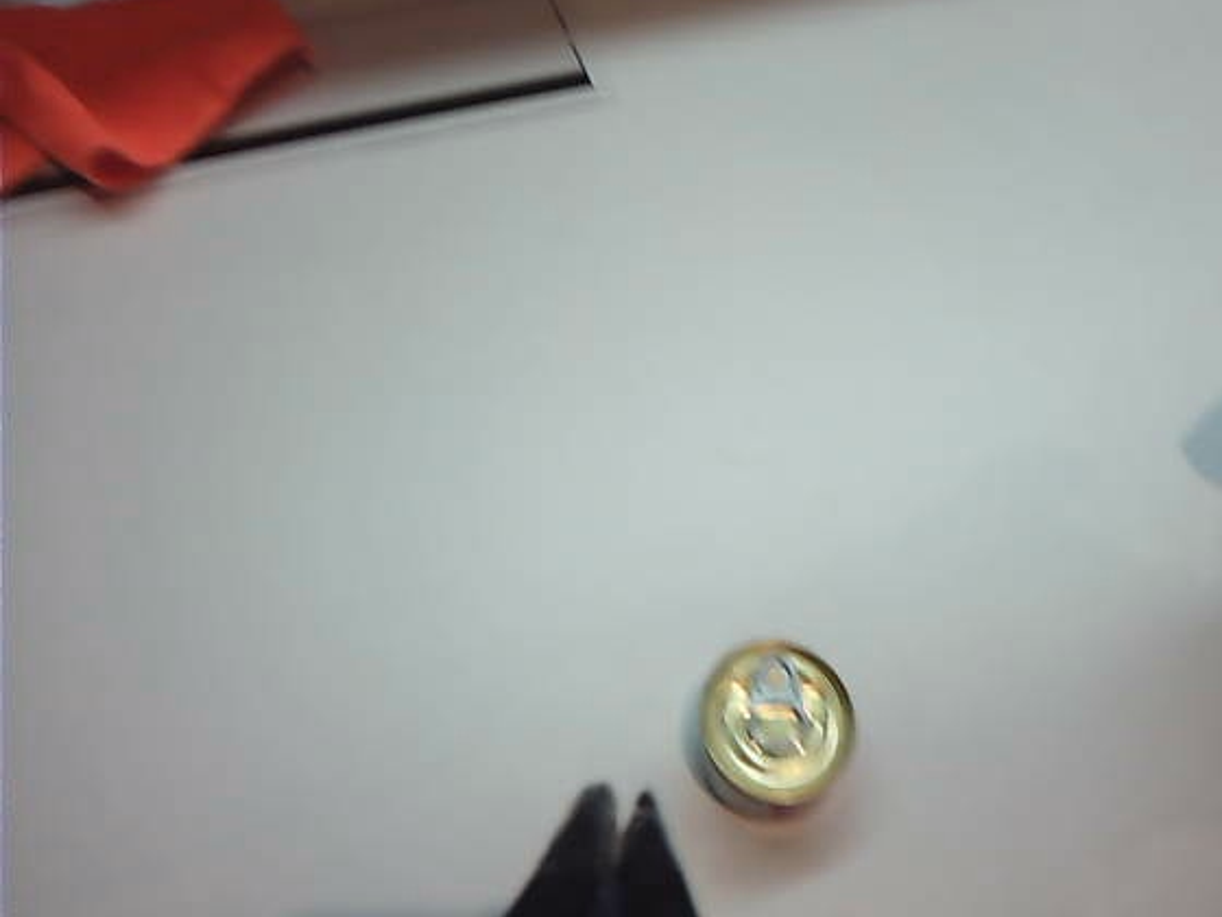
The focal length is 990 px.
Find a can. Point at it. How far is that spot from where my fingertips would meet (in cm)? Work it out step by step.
Where the fingertips would meet: at (620, 830), depth ~ 9.5 cm
Can: at (773, 708), depth ~ 30.9 cm
Forward = object depth - fingertip depth = 30.9 - 9.5 = 21.4 cm
Right of the fingertips ~ 2.7 cm
Down from the fingertips ~ 4.8 cm
Distance = sqrt(forward**2 + right**2 + down**2) = sqrt(21.4**2 + 2.7**2 + 4.8**2) = 22.1 cm
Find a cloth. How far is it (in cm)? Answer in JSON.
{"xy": [114, 86], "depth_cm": 52.2}
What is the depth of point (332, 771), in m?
0.36
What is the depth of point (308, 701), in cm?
37.7
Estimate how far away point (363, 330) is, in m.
0.47
